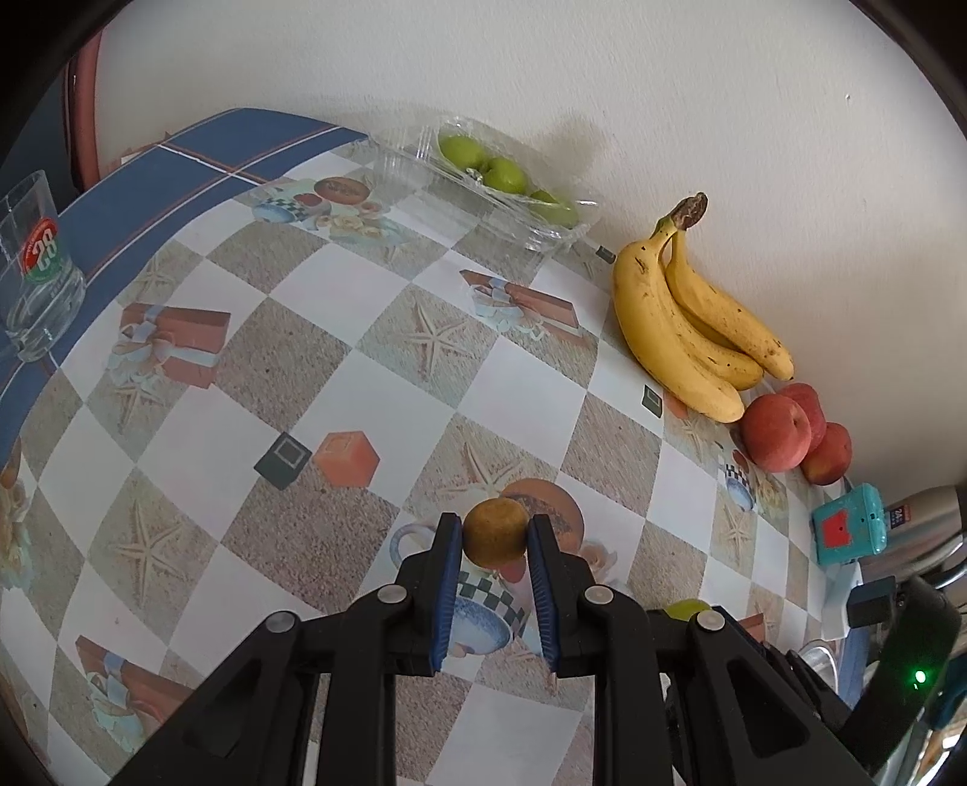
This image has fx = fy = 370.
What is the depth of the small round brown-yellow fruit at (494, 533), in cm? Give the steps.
Real size: about 2.6 cm
Edge pixels: (490, 568), (500, 496)
Size in pixels = sqrt((500 - 490)^2 + (568 - 496)^2) = 73 px
Depth = focal length * real size / size in pixels = 370 * 2.6 / 73 = 13.2 cm
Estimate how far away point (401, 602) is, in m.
0.07
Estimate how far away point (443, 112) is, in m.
0.27
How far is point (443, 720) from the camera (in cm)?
13.0
